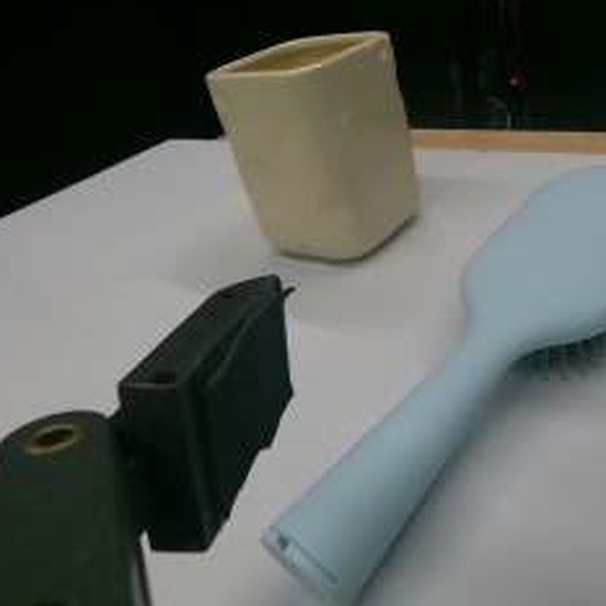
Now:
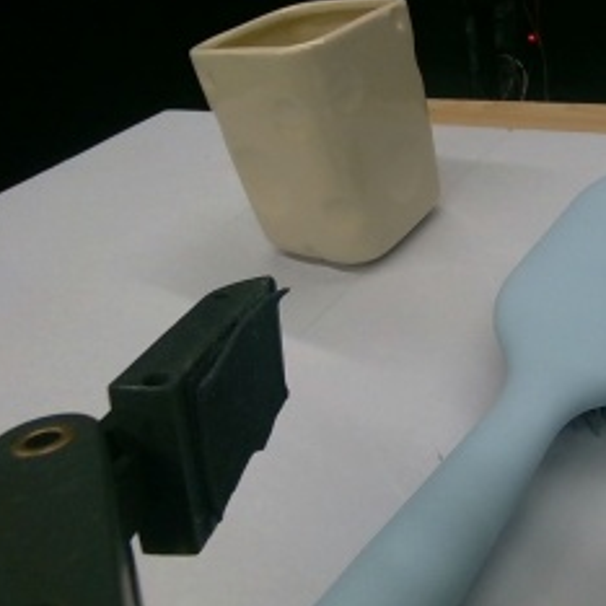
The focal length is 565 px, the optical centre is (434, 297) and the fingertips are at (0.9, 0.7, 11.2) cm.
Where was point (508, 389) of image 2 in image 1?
[467, 340]
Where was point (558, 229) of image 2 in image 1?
[515, 217]
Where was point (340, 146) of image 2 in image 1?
[333, 154]
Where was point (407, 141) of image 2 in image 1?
[391, 154]
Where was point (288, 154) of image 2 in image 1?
[289, 161]
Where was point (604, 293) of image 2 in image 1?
[550, 263]
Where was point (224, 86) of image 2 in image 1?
[235, 104]
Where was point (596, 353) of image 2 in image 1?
[541, 305]
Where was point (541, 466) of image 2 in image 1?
[495, 398]
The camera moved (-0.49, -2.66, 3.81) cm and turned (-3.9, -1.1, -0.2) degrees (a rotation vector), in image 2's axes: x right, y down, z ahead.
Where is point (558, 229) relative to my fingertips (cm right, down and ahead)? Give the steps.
In image 1: (515, 217)
Lens distortion: small
Corrected for the turn = (515, 217) rotated by (3.9, 1.1, 0.2) degrees = (528, 177)
Disparity in y = 177 - 229 = -52 px
Pixels from centre = 177 - 297 = -120 px
Depth = (focal length · move down - pixels from centre · move ahead) / disparity = (565 · (-2.66) - (-120) · 3.81) / (-52) = (-1502.9 - (-457.2)) / (-52) = -1045.7 / (-52) = 20.1 cm
Right of the camera = (x - centre x) · depth / focal length = (558 - 434) · 20.1 / 565 = 4.4 cm
Down from the camera = (y - centre y) · depth / focal length = (229 - 297) · 20.1 / 565 = -2.4 cm
From the fingertips = (right, down, depth) - fingertips = (4.4, -2.4, 20.1) - (0.9, 0.7, 11.2) = (3.5, -3.1, 8.9) cm
Would the fingertips close on that exact spot? no
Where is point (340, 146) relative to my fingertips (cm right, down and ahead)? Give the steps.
In image 1: (333, 154)
Lens distortion: small
Corrected for the turn = (333, 154) rotated by (3.9, 1.1, 0.2) degrees = (343, 112)
Disparity in y = 112 - 146 = -34 px
Pixels from centre = 112 - 297 = -185 px
Depth = (focal length · move down - pixels from centre · move ahead) / disparity = (565 · (-2.66) - (-185) · 3.81) / (-34) = (-1502.9 - (-704.85)) / (-34) = -798.05 / (-34) = 23.5 cm
Right of the camera = (x - centre x) · depth / focal length = (340 - 434) · 23.5 / 565 = -3.9 cm
Down from the camera = (y - centre y) · depth / focal length = (146 - 297) · 23.5 / 565 = -6.3 cm
From the fingertips = (right, down, depth) - fingertips = (-3.9, -6.3, 23.5) - (0.9, 0.7, 11.2) = (-4.8, -7.0, 12.3) cm
Would the fingertips close on that exact spot? no
